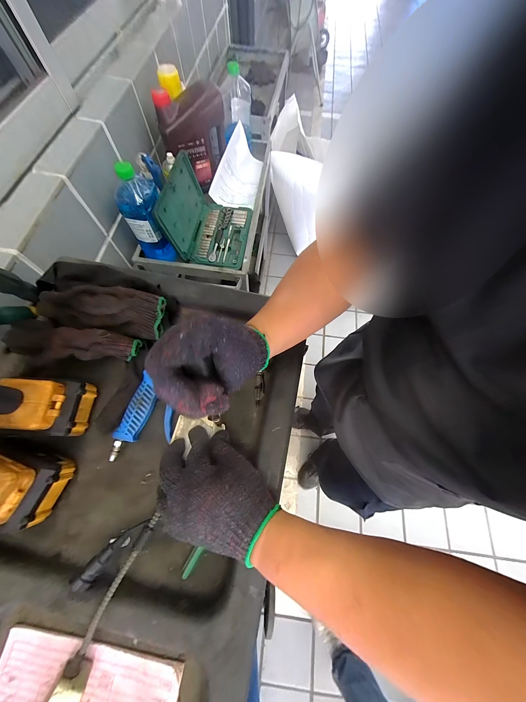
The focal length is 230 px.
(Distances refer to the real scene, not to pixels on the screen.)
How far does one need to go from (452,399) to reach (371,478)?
345mm

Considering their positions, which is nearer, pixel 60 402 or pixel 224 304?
pixel 60 402

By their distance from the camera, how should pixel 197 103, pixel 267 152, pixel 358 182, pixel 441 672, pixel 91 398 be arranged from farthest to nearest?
pixel 358 182
pixel 267 152
pixel 197 103
pixel 91 398
pixel 441 672

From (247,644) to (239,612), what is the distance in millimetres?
29

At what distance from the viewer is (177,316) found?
0.422m

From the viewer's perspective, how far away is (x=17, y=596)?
26.4 cm

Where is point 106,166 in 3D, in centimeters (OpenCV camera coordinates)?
(-40.3, -47.4, 59.3)

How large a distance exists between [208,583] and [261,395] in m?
0.247

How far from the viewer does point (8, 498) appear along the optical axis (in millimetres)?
256

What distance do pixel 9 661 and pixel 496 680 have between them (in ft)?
1.548

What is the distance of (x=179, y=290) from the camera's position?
410mm

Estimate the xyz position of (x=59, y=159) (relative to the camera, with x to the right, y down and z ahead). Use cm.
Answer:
(-50.6, -47.6, 57.2)

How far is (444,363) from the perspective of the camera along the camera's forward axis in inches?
9.21

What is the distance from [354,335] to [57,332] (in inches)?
21.10

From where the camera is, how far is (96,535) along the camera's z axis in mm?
309

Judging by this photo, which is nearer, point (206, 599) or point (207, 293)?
point (206, 599)

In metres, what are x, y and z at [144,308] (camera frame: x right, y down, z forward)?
(-0.181, -0.065, 0.350)

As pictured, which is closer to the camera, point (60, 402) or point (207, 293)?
point (60, 402)

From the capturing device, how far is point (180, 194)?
2.321 ft

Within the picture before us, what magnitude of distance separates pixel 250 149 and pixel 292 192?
0.480 metres

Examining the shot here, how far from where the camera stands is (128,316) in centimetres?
36.3

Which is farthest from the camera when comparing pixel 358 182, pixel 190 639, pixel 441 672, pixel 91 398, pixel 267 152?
pixel 358 182

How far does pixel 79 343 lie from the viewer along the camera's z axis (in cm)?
34.7
